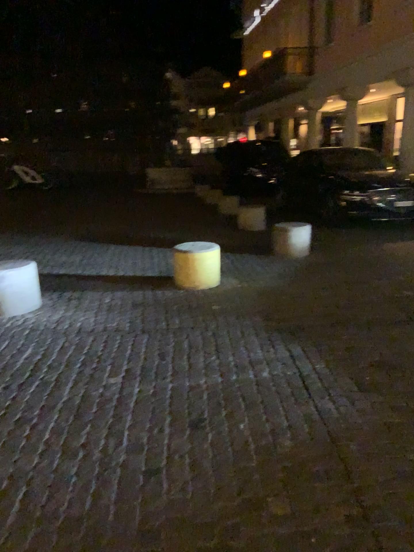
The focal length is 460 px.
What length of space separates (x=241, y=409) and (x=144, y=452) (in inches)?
24.1

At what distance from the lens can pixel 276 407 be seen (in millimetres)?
2555

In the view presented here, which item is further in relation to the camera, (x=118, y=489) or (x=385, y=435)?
(x=385, y=435)

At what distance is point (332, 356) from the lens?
3.20 metres

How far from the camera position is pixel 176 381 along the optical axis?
114 inches

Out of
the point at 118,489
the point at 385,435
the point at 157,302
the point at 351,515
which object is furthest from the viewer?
the point at 157,302

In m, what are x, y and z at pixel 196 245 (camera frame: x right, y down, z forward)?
(-0.11, -0.26, 4.97)

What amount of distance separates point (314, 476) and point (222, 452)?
44cm

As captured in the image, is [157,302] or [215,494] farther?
[157,302]

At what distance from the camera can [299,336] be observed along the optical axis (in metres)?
3.57

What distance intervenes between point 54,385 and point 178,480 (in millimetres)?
1187

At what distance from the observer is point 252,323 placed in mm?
3877

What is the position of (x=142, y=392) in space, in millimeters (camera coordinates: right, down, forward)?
(-383, 735, 2748)

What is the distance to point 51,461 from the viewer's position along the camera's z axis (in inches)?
84.4

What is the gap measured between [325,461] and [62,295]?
332cm

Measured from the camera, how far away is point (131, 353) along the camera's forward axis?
3303 mm

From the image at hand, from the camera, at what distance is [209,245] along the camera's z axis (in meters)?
4.98

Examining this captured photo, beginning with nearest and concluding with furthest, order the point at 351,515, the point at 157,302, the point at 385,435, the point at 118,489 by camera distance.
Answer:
the point at 351,515 → the point at 118,489 → the point at 385,435 → the point at 157,302

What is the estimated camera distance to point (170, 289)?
482cm

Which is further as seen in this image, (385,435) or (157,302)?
(157,302)

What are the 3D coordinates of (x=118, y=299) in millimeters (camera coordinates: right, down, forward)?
(-864, 294, 4523)

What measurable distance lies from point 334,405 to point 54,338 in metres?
2.19

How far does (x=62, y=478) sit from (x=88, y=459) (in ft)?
0.50
